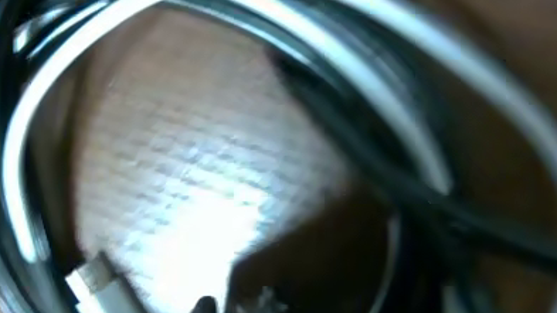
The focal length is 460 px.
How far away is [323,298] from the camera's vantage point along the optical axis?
93mm

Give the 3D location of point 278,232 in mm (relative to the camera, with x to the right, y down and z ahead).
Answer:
(0, 16, 94)

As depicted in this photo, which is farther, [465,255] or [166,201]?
[166,201]

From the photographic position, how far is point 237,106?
0.092 m

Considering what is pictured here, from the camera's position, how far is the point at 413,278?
0.084 metres

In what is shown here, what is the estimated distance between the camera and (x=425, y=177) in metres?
0.077

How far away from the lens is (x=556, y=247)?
7.5cm

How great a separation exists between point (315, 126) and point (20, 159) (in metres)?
0.061

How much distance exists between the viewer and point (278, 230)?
9.4 centimetres

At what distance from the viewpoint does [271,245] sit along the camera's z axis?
0.311 feet

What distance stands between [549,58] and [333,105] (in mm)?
34

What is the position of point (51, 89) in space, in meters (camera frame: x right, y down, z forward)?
(-0.052, -0.015, 0.101)

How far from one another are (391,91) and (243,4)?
29 mm

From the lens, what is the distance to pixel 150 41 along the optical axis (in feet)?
0.306

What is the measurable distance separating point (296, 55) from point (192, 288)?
0.056 metres

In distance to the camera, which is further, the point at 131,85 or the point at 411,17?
the point at 131,85

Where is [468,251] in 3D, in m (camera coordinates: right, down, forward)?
(0.032, 0.016, 0.081)

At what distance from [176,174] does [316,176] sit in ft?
0.099

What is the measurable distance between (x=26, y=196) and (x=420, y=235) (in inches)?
3.14

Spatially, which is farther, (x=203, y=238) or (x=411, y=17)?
(x=203, y=238)

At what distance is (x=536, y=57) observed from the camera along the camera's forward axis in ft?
0.256
